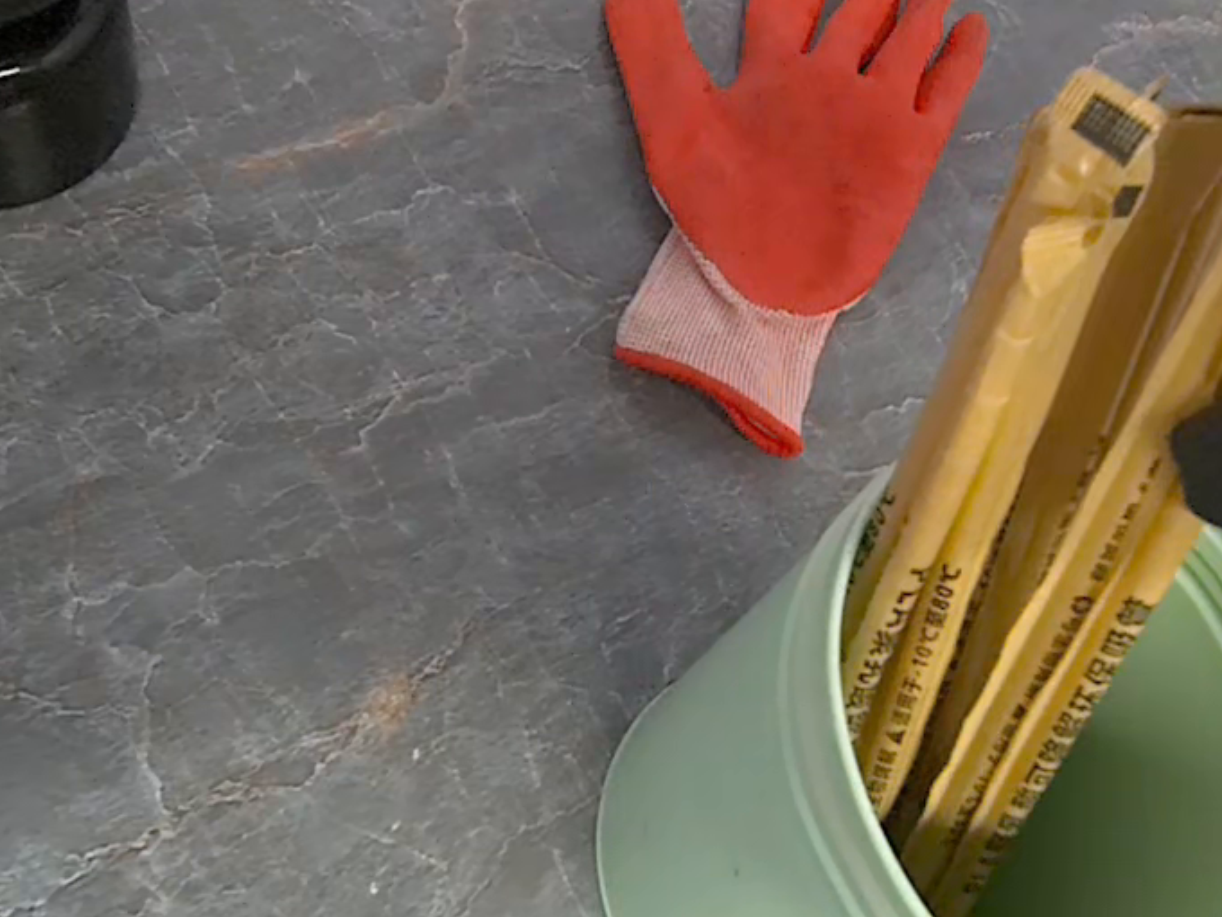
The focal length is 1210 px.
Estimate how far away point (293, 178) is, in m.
0.386
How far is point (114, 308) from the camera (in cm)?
35.4
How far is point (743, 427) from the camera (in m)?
0.391
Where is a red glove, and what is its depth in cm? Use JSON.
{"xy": [780, 148], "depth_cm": 43.1}
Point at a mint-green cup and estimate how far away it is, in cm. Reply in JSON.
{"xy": [764, 862], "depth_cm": 22.0}
